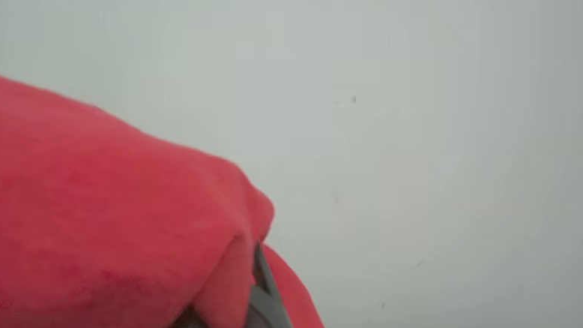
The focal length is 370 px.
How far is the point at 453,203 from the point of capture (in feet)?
1.983

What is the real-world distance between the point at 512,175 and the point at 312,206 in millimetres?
303

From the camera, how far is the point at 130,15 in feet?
1.903

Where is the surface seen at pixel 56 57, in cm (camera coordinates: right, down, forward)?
(-40.1, -18.6, 59.5)

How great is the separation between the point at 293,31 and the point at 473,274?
460 mm

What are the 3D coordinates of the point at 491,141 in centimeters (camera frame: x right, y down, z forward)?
(29.5, -3.1, 59.5)

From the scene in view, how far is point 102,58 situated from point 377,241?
541 mm

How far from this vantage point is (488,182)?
60.4 cm

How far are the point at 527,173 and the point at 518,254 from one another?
12.5 cm

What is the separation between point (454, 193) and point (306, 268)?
260 mm

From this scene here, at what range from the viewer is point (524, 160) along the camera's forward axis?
0.597 metres

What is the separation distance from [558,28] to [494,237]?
30.1cm

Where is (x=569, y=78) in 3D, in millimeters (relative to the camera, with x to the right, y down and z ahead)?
(384, -117, 573)

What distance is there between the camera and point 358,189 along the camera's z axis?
612mm

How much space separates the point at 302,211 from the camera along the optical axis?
0.624 m

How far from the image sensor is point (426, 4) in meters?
0.563

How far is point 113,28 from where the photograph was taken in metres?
0.585

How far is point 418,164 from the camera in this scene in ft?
1.989
